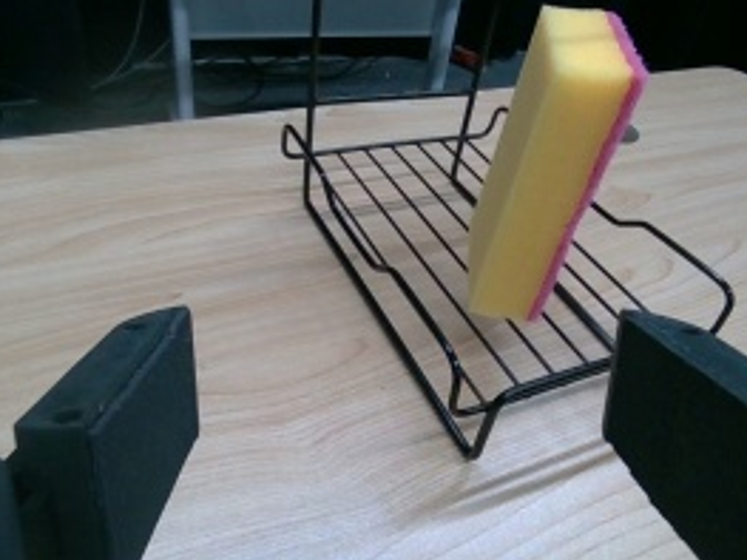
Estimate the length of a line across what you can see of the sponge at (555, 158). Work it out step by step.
True span ≈ 12.2 cm
Edge pixels: (503, 316), (604, 11)
Span in pixels = √((604 - 503)² + (316 - 11)²) = 321 px
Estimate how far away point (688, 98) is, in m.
0.564
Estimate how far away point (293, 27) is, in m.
1.502
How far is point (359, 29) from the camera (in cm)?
155.6
